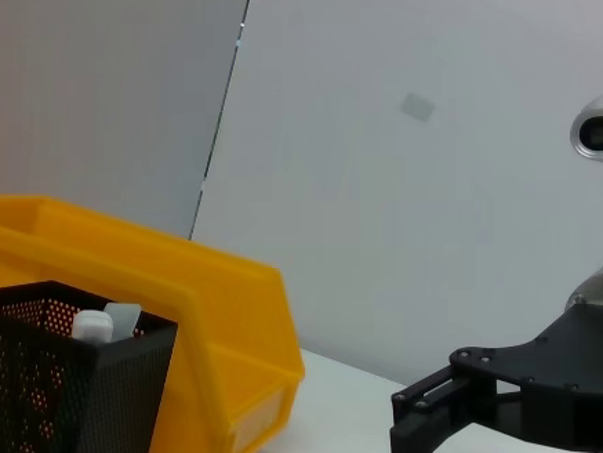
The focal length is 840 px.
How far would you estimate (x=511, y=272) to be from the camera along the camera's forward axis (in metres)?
0.824

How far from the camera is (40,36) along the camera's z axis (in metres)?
0.590

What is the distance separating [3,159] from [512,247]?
18.89 inches

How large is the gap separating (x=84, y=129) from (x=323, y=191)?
0.283 meters

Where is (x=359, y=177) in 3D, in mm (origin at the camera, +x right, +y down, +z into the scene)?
(59, -50, 859)

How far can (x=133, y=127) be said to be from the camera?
0.735 metres

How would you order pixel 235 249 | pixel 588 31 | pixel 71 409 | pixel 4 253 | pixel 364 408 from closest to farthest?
pixel 71 409
pixel 4 253
pixel 364 408
pixel 588 31
pixel 235 249

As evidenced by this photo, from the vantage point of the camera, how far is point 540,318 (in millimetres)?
819

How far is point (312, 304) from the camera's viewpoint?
87.7 centimetres

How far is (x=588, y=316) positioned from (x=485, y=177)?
455mm

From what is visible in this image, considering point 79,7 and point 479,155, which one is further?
point 479,155

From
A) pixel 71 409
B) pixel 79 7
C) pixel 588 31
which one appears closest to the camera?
pixel 71 409

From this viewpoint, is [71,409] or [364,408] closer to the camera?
[71,409]

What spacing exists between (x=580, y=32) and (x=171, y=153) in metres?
0.395

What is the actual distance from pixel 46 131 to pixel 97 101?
0.214 ft

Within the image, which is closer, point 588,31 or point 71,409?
point 71,409

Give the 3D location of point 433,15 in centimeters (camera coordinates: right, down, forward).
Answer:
(12.7, -20.2, 83.3)

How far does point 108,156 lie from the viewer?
0.712 m

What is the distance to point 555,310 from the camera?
815 millimetres

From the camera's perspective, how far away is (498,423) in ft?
1.178

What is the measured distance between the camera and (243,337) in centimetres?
53.7

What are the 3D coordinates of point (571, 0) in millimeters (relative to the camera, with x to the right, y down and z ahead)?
(246, -206, 800)

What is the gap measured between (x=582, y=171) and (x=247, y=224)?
33.4 centimetres
